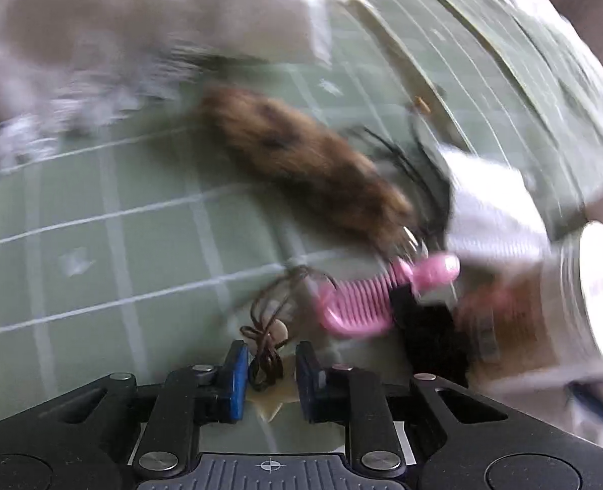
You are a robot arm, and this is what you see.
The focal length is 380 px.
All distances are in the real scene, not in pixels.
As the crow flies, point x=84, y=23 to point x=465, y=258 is 0.29 m.
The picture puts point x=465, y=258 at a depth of 0.24 m.
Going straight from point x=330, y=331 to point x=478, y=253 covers 0.12 m.
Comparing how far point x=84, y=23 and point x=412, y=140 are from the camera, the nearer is point x=84, y=23.
